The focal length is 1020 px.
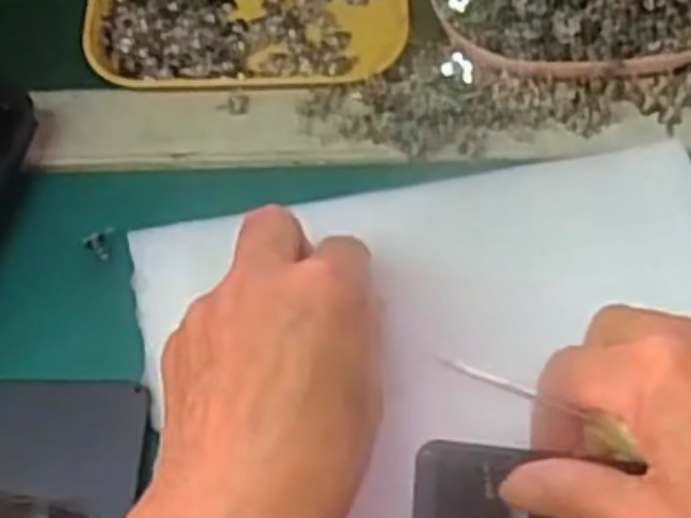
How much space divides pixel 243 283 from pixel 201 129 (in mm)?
140

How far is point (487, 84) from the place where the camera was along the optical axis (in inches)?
16.82

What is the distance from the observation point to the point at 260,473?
0.293 m

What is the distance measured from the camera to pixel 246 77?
449 mm

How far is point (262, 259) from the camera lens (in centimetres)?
33.2

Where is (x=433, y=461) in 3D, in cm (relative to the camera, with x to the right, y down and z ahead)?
(2.9, 6.7, 35.2)

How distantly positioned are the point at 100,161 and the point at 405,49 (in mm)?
141

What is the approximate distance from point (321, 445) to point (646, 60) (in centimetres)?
23.0

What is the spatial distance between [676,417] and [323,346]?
0.103 meters

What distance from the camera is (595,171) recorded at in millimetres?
420

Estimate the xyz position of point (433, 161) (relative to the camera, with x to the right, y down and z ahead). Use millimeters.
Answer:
(37, -41, 426)

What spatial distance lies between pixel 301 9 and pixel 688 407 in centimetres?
26.0

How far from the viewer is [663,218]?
404mm

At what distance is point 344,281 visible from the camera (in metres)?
0.317

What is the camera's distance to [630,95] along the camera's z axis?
0.429 metres

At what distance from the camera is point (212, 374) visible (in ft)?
1.029

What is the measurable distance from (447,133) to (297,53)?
8.2 cm

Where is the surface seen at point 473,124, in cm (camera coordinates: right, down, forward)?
(5.4, -5.7, 42.6)
